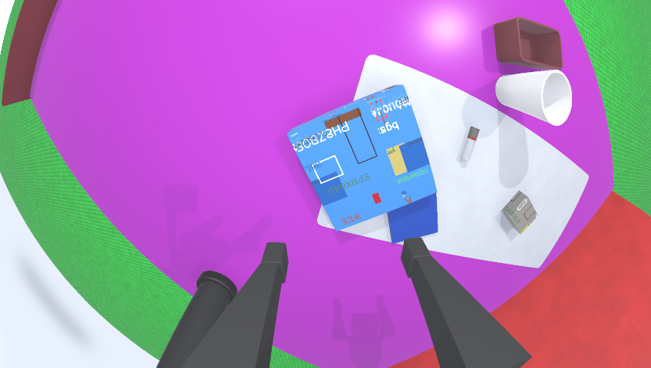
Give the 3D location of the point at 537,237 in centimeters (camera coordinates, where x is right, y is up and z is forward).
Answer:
(46.8, -11.8, 37.6)

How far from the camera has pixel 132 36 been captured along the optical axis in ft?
0.845

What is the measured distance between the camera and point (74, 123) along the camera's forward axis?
0.314 meters

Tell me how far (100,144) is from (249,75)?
0.364 m

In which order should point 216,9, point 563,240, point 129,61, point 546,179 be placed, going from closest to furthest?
1. point 216,9
2. point 129,61
3. point 546,179
4. point 563,240

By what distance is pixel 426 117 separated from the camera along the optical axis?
0.303 metres

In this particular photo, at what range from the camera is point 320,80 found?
0.959 ft

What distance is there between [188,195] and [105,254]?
2.245m

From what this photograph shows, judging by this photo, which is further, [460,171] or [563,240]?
[563,240]

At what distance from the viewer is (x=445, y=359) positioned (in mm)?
64

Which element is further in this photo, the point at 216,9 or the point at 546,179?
the point at 546,179

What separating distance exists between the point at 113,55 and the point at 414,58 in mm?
503

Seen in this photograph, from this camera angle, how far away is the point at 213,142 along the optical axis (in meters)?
0.329

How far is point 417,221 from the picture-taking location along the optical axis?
0.354 meters

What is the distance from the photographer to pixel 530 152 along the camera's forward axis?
1.015 ft

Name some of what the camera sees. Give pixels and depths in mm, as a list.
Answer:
- cup [530,94]: 197 mm
- bin [532,43]: 236 mm
- box [365,157]: 286 mm
- tile [414,219]: 353 mm
- battery [470,143]: 300 mm

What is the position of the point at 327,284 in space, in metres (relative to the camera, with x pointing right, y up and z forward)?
(0.004, -0.190, 0.427)

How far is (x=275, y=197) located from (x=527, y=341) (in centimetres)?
68.1
